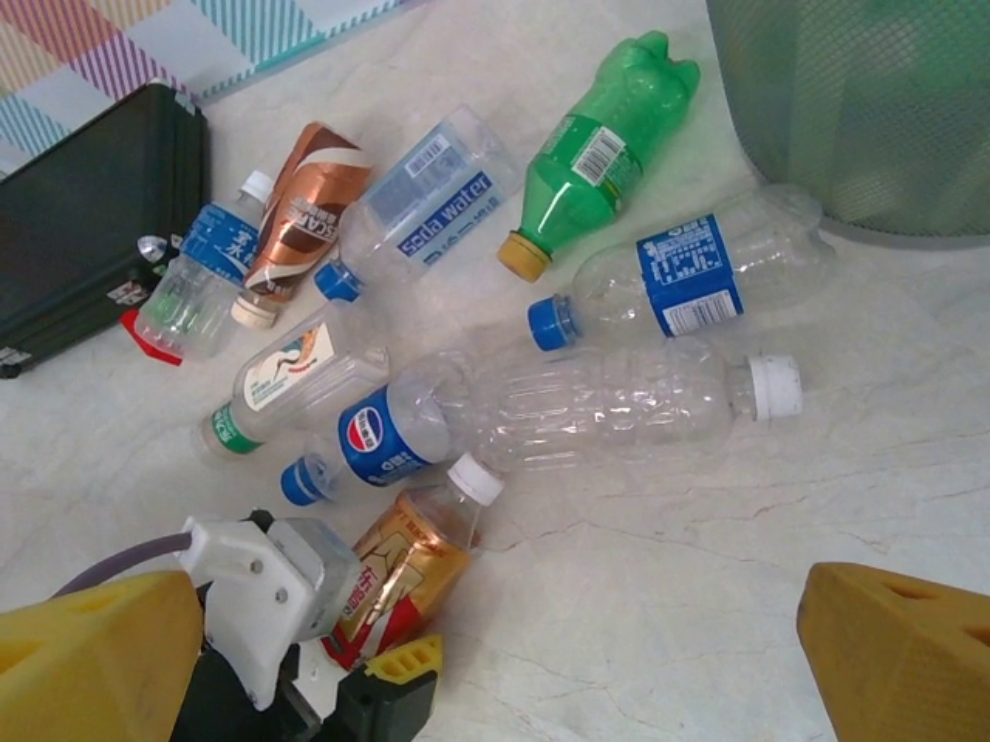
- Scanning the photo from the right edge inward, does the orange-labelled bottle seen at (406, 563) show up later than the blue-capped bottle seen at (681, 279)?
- yes
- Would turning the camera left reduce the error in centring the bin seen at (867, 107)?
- no
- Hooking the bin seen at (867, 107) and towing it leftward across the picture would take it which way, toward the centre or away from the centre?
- toward the centre
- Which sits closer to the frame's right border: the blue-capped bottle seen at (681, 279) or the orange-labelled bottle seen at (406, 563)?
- the blue-capped bottle
